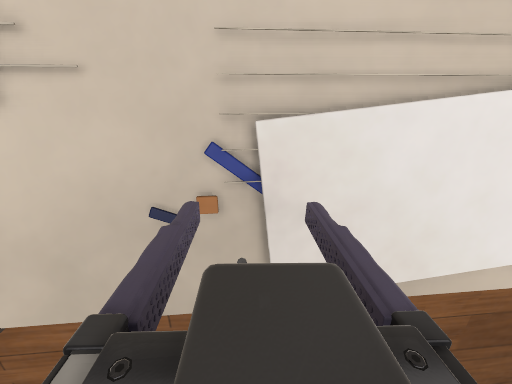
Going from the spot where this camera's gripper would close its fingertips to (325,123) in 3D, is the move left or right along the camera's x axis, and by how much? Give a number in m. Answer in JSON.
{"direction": "right", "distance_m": 0.073}

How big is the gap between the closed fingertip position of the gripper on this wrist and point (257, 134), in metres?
0.090

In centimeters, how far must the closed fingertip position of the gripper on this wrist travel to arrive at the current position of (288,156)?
8.9

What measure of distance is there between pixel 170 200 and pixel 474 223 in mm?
383

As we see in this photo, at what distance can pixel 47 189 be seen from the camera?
0.762 ft

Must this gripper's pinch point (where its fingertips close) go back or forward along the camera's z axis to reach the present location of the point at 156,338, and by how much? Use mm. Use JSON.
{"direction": "back", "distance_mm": 114}

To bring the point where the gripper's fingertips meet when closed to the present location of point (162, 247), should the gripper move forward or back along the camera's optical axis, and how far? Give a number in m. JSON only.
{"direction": "back", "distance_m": 0.062}

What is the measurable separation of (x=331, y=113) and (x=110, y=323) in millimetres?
227

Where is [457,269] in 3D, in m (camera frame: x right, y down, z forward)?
(0.285, 0.109, 0.308)

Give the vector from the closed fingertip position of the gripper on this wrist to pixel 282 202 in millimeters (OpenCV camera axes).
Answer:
(32, -3, 80)

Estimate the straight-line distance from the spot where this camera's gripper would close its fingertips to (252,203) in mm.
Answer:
91

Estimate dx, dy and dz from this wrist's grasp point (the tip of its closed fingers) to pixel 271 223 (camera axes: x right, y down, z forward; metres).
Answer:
(0.020, 0.022, 0.089)

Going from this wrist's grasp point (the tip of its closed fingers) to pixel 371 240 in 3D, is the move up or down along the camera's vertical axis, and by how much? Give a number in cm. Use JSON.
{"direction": "down", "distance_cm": 4.7}

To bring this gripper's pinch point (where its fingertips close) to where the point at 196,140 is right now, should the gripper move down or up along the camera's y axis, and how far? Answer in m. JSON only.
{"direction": "up", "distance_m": 0.069}

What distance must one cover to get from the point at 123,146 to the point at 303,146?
18.5 centimetres

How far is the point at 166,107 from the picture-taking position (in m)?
0.215

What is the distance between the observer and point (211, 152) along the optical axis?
0.229 m

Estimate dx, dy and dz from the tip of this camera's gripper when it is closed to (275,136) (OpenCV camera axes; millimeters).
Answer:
(22, -71, 54)

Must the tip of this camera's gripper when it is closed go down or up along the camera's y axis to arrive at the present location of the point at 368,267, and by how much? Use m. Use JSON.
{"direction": "down", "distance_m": 0.018}

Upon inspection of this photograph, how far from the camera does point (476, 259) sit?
30.5cm
